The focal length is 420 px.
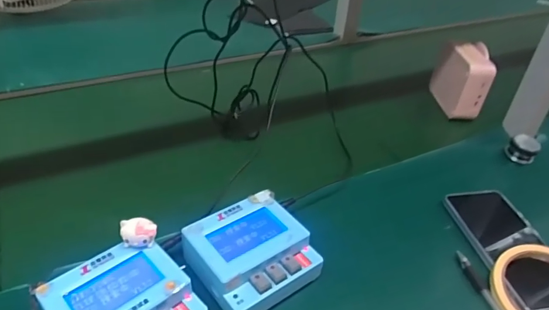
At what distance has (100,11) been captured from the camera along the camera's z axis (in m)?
1.020

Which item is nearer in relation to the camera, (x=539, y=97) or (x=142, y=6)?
(x=539, y=97)

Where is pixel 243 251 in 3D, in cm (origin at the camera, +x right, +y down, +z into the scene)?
(-2.9, 8.9, 38.1)

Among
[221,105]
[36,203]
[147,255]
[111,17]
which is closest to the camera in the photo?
[147,255]

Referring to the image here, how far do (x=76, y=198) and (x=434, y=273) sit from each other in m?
0.443

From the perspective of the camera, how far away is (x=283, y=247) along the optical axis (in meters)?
0.390

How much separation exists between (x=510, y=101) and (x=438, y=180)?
201 mm

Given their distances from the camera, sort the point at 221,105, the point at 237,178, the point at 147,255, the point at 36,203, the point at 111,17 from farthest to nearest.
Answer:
1. the point at 111,17
2. the point at 221,105
3. the point at 237,178
4. the point at 36,203
5. the point at 147,255

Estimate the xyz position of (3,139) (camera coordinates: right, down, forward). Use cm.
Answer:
(-42.6, -2.3, 65.6)

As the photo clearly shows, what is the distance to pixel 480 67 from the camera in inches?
26.03

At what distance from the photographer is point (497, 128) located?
65.6 cm

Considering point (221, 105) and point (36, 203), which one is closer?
point (36, 203)

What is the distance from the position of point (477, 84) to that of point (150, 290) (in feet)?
1.899

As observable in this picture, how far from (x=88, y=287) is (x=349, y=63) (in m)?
0.778

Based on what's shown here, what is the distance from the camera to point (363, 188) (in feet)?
1.765

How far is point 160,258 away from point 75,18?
823 millimetres

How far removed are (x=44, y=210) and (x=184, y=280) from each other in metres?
0.259

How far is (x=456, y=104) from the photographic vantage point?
2.264ft

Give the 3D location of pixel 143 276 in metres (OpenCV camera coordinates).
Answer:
(-0.112, 0.104, 0.353)

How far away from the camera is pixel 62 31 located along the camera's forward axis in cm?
95.0

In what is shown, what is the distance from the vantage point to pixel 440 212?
1.672ft

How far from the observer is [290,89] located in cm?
60.3

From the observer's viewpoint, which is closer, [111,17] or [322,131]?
[322,131]
